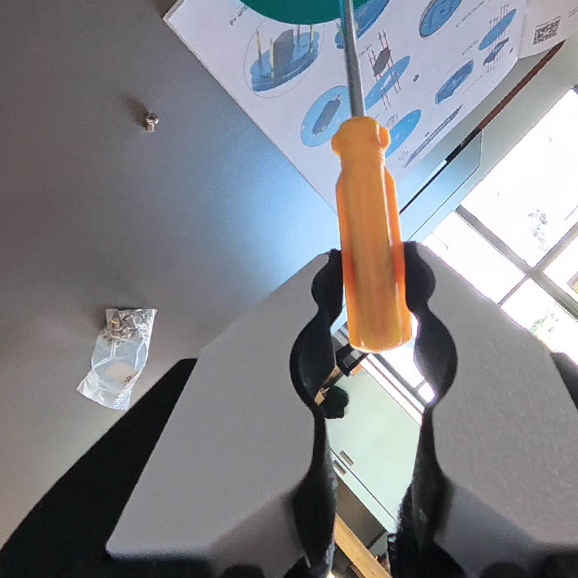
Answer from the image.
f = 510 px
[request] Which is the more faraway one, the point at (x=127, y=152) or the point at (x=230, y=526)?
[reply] That's the point at (x=127, y=152).
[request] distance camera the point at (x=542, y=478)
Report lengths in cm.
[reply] The camera is 6.6 cm from the point at (x=542, y=478).
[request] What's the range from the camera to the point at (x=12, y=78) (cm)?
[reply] I'd estimate 17.5 cm.
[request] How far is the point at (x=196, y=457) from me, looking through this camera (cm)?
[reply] Around 7.8 cm.
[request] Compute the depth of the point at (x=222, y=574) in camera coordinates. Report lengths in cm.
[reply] Estimated at 6.3 cm.
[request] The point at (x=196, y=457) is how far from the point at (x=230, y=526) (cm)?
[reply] About 1.4 cm, straight-line.
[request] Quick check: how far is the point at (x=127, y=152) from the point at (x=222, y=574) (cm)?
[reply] Around 19.3 cm.
